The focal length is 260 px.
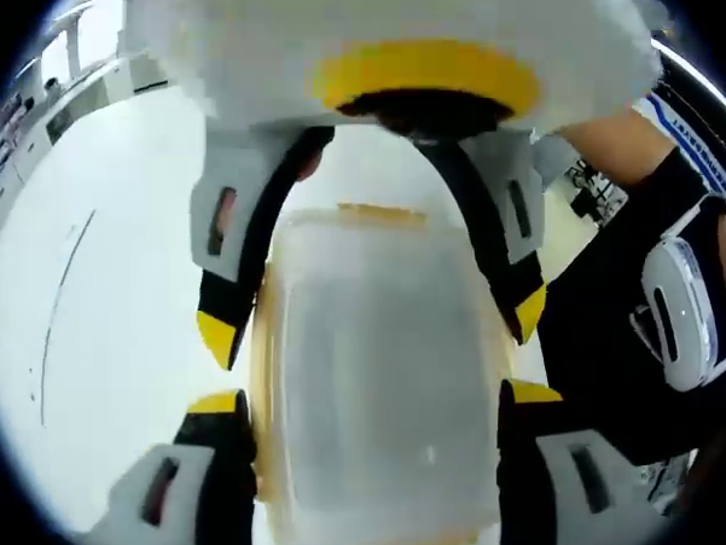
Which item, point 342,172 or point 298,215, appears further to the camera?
point 342,172

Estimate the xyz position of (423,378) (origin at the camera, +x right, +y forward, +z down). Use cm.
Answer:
(4.8, 18.9, 8.6)

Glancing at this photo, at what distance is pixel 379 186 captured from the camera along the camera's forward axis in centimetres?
31.1

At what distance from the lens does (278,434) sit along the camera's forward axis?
0.460ft

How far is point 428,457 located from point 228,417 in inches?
6.01

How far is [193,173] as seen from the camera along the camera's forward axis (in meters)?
0.250

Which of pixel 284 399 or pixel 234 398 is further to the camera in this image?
pixel 284 399

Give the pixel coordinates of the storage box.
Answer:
[373, 381]

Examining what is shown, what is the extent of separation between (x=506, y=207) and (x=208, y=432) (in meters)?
0.136

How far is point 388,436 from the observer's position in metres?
0.157

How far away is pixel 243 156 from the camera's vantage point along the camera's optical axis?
6.6 centimetres

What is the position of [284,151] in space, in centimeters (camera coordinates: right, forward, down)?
(-2.4, 6.9, -3.7)

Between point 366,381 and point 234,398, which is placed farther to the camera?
point 366,381

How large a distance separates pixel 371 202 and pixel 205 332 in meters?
0.239

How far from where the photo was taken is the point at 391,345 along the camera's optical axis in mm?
201

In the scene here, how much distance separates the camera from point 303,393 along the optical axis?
162mm

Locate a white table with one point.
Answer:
(108,345)

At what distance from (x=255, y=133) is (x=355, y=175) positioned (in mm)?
263

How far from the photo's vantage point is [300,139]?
0.070m
